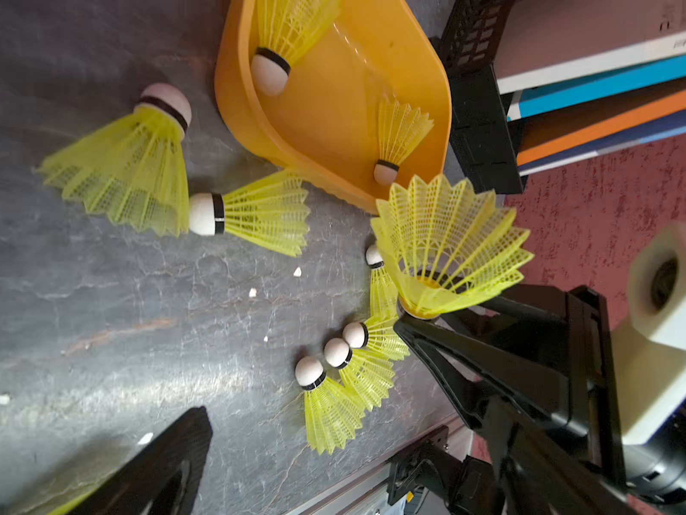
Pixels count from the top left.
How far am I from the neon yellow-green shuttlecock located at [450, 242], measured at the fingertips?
Approx. 8.5 cm
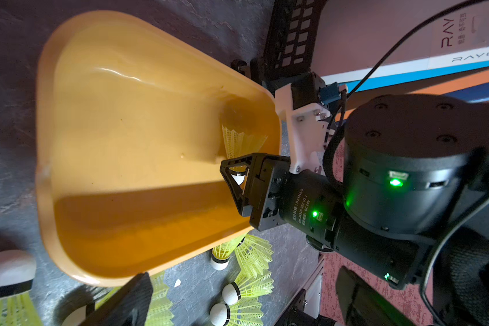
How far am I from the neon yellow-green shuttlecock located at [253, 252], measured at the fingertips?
Approx. 22.2 cm
